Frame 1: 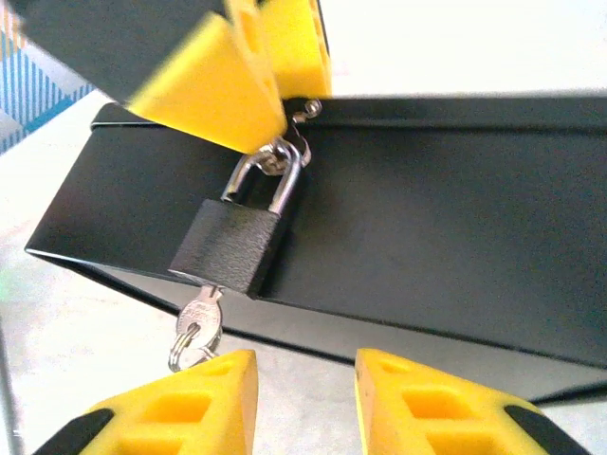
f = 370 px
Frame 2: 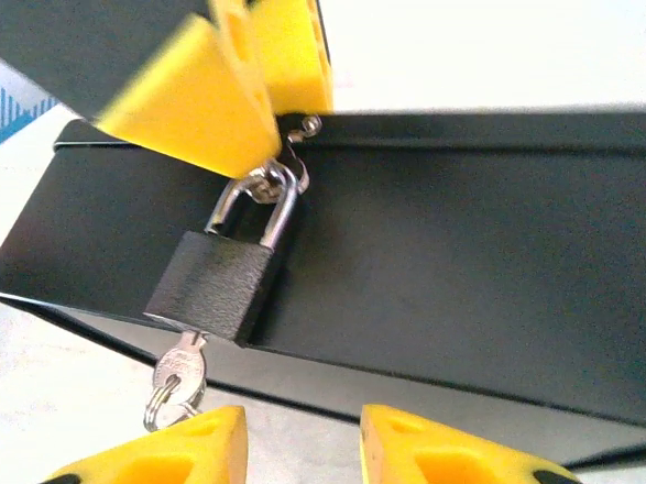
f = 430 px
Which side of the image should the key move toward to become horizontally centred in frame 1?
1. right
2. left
1
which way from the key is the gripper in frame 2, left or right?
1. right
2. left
1
